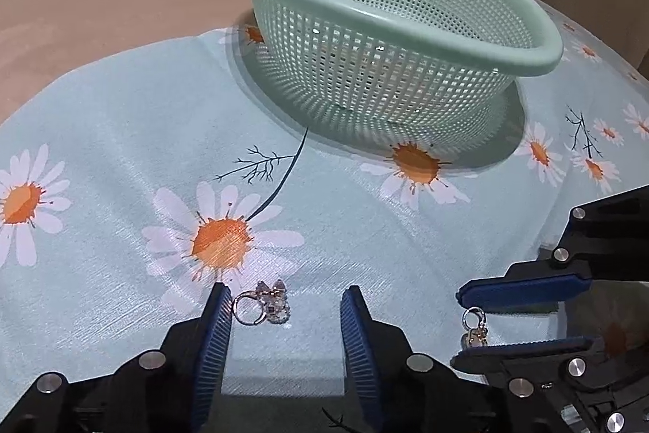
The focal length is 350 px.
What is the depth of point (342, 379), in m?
0.107
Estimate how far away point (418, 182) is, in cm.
16.1
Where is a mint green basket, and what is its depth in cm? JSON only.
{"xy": [382, 19], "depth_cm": 11.1}
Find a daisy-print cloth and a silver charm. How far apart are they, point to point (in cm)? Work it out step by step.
Daisy-print cloth: pixel (159, 174), depth ≈ 14.6 cm
Silver charm: pixel (271, 299), depth ≈ 12.1 cm
Gap in the image plane ≈ 6.8 cm
Depth gap = 14.6 - 12.1 = 2.5 cm
Distance = √(gap in the image plane² + depth gap²) = √(6.8² + 2.5²) = 7.2 cm
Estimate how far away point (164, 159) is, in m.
0.151
